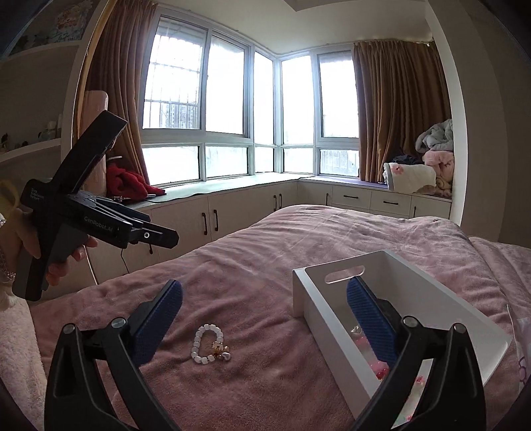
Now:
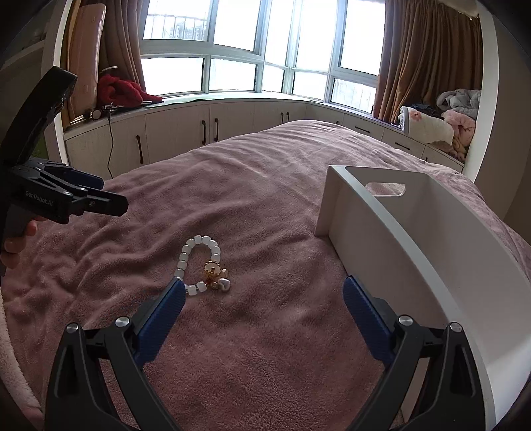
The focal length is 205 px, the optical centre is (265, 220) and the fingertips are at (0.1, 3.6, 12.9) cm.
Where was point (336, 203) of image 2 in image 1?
[303, 295]
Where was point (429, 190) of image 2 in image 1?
[387, 264]
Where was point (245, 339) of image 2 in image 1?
[241, 389]
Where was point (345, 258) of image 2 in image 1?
[314, 332]
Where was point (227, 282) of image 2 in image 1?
[228, 354]
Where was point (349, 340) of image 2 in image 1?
[315, 387]
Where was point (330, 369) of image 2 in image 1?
[299, 405]
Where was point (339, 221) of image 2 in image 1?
[307, 308]
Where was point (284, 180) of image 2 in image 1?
[270, 275]
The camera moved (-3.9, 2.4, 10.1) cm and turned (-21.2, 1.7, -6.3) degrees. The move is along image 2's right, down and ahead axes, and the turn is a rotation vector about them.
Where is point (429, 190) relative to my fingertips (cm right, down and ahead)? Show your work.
Same point in image 1: (387, 264)
Lens distortion: too large to triangulate
Depth by eye ≈ 22.4 cm
Right of the camera ≈ 24.0 cm
Down from the camera ≈ -4.5 cm
From the fingertips = (right, down, depth) − fingertips = (24.0, -4.5, 22.4) − (0.1, 3.6, 12.9) = (23.9, -8.1, 9.5) cm
Between the fingers? no
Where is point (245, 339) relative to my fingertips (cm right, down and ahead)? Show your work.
Same point in image 1: (241, 389)
Lens distortion: too large to triangulate
Depth by eye ≈ 15.0 cm
Right of the camera ≈ -1.7 cm
Down from the camera ≈ 10.0 cm
From the fingertips = (right, down, depth) − fingertips = (-1.7, 10.0, 15.0) − (0.1, 3.6, 12.9) = (-1.8, 6.4, 2.1) cm
Between the fingers? no
